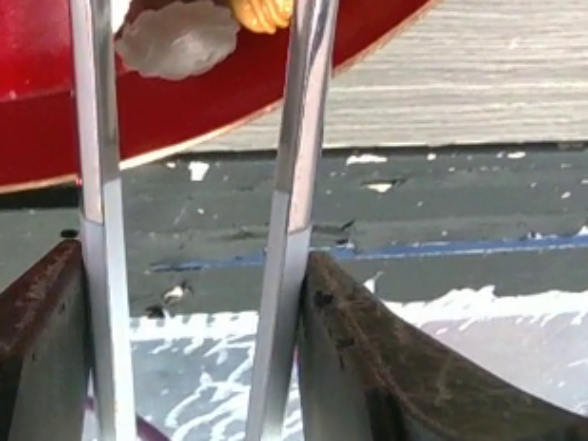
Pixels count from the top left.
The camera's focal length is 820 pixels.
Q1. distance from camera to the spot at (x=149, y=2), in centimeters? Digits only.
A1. 18.4

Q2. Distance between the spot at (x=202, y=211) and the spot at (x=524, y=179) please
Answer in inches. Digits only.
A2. 4.8

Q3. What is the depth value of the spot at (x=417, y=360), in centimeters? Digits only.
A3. 9.4

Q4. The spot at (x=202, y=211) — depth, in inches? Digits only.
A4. 11.6

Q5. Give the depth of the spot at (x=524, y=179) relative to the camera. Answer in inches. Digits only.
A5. 12.5

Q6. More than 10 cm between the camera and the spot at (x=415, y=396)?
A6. No

